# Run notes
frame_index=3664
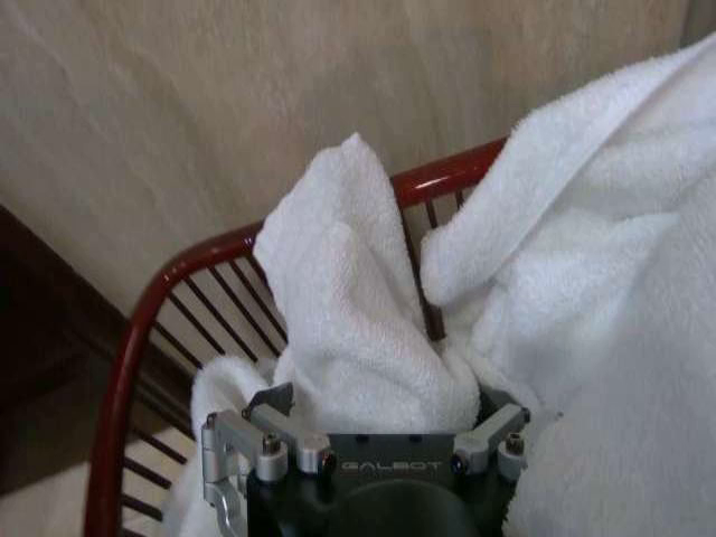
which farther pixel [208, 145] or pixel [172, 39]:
pixel [208, 145]
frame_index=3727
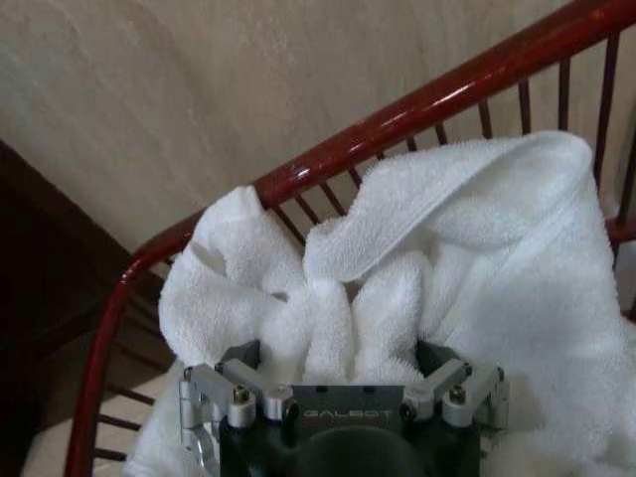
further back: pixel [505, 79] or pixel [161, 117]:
pixel [161, 117]
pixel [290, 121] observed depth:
272 millimeters
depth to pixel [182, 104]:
254 millimeters
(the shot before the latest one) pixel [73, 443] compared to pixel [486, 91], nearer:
pixel [486, 91]
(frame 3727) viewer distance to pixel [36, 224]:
294 millimeters
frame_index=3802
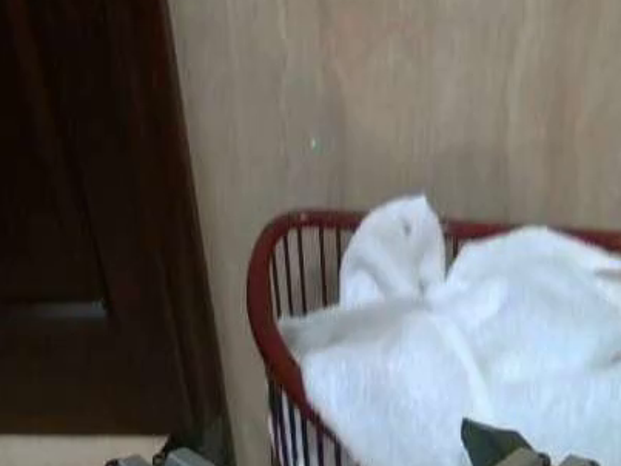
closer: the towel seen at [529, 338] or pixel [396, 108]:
the towel seen at [529, 338]
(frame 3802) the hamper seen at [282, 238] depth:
451 millimeters
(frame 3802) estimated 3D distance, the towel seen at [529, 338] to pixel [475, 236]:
163 millimeters
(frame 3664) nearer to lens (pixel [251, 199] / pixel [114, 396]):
pixel [114, 396]
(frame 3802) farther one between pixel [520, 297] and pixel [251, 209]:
pixel [251, 209]
